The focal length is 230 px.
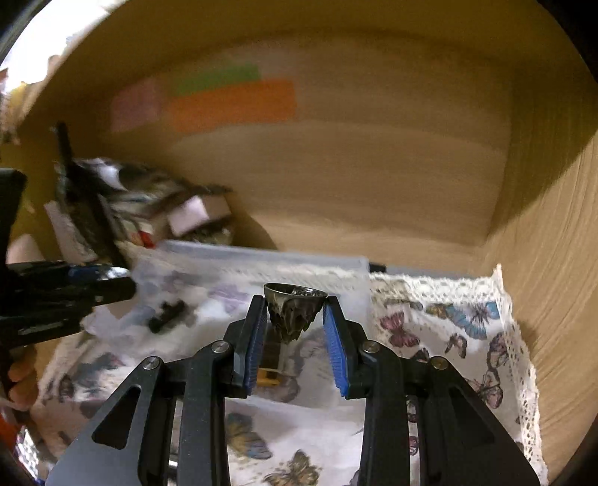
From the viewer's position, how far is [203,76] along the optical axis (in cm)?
25.3

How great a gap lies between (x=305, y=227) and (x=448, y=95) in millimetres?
292

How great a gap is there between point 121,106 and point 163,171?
7.13 inches

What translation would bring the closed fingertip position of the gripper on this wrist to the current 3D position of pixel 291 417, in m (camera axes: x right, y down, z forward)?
(-0.002, 0.113, 0.035)

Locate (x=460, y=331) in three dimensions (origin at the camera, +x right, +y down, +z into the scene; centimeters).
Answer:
(20.5, 10.2, 21.5)

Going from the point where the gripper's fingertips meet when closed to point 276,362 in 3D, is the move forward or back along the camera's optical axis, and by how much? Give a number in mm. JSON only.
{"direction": "forward", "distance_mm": 73}

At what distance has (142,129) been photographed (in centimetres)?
31.8

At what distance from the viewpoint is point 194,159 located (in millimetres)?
337

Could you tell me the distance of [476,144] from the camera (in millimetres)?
216

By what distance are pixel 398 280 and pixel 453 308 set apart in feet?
0.29

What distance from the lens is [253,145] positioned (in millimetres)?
306

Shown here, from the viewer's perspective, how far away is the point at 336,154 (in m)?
0.29

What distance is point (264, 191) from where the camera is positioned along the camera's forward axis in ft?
1.13

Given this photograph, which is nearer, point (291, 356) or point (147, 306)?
point (291, 356)

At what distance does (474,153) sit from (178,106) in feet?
1.47

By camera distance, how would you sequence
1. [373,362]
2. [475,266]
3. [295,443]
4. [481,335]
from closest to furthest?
1. [373,362]
2. [295,443]
3. [481,335]
4. [475,266]

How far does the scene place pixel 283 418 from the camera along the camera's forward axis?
0.16 meters

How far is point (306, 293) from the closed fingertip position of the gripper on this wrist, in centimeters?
1.4

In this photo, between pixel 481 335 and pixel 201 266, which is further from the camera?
pixel 201 266

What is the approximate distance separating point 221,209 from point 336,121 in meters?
0.21

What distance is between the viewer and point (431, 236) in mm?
313

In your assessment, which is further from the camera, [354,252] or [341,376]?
[354,252]

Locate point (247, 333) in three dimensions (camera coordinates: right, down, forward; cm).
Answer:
(-1.7, 3.3, 8.4)

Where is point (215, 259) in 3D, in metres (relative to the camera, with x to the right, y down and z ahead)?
(-0.103, 0.016, 0.295)

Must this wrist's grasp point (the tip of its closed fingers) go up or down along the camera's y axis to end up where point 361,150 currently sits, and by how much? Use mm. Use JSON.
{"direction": "up", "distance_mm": 165}

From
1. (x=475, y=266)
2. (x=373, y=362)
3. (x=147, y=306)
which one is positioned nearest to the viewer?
(x=373, y=362)
